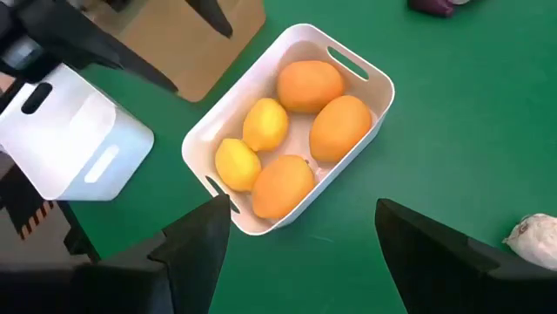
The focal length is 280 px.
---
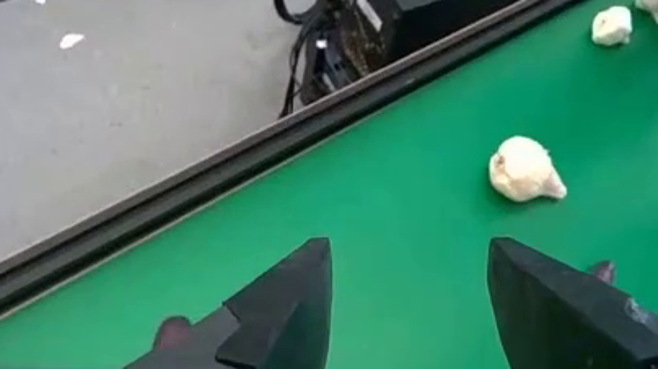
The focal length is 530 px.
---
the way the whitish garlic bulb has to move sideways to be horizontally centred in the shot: left.
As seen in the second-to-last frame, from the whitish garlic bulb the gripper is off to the left.
